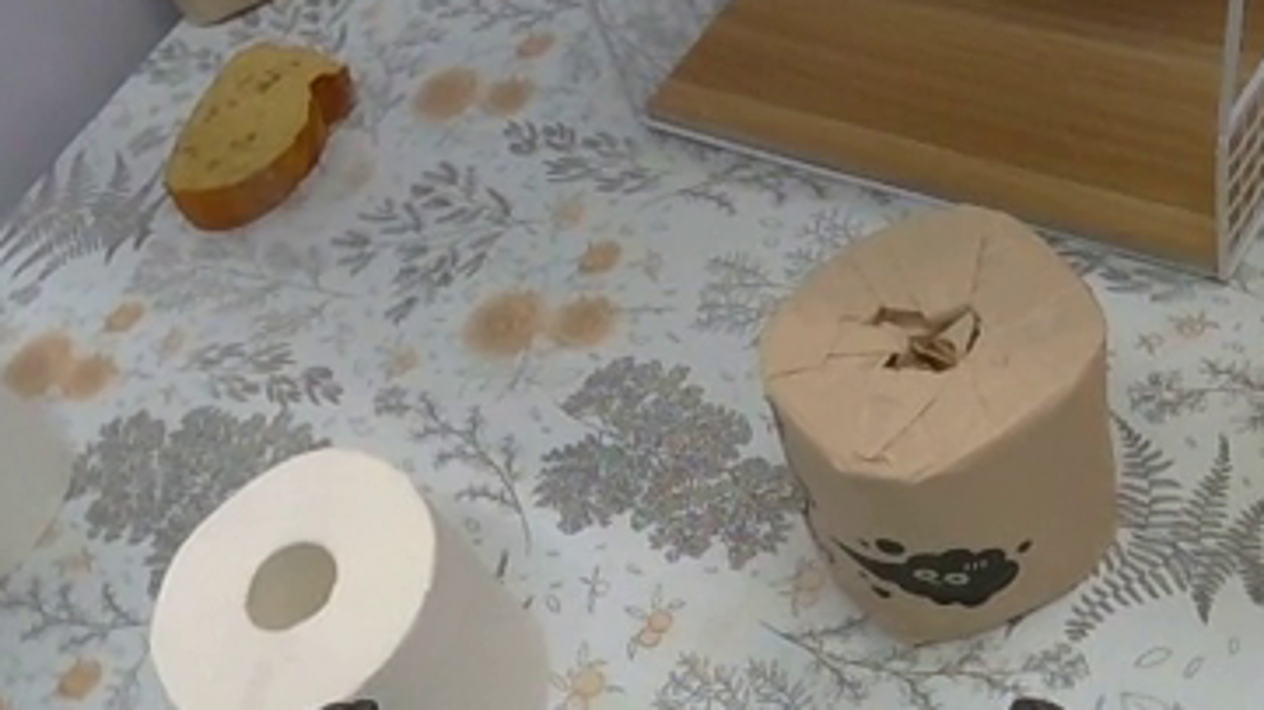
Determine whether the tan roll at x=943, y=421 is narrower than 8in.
yes

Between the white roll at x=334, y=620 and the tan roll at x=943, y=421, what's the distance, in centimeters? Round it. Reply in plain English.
The straight-line distance between the white roll at x=334, y=620 and the tan roll at x=943, y=421 is 21cm.

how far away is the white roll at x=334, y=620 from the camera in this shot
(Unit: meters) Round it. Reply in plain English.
From the viewpoint of this photo, the white roll at x=334, y=620 is 0.45m away.

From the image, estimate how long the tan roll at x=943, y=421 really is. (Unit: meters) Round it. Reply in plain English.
Measured end to end, the tan roll at x=943, y=421 is approximately 0.14m.

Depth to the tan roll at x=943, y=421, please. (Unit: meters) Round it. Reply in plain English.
From the viewpoint of this photo, the tan roll at x=943, y=421 is 0.41m away.

